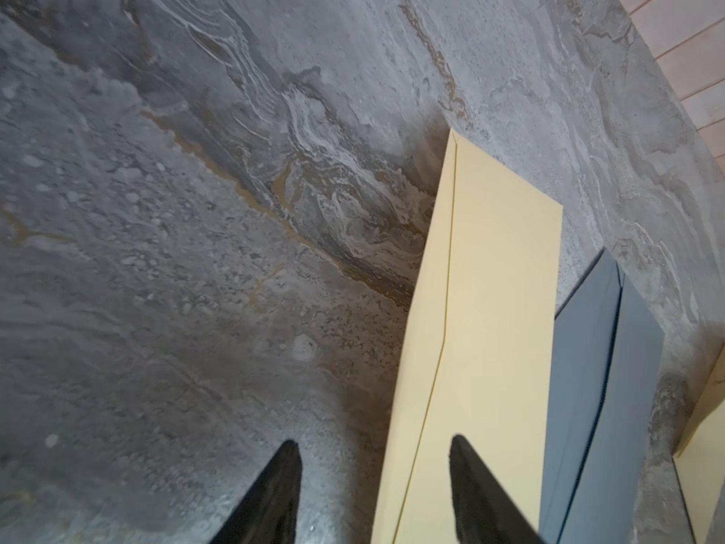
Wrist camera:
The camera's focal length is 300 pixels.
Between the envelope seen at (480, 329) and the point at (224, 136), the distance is 15.0 cm.
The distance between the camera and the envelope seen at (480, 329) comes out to 16.8 cm.
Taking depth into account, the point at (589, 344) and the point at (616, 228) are 10.4 cm apart.
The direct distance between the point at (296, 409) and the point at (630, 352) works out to 28.2 cm.
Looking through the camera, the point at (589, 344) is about 21.9 cm away.
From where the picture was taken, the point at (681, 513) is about 27.3 cm away.
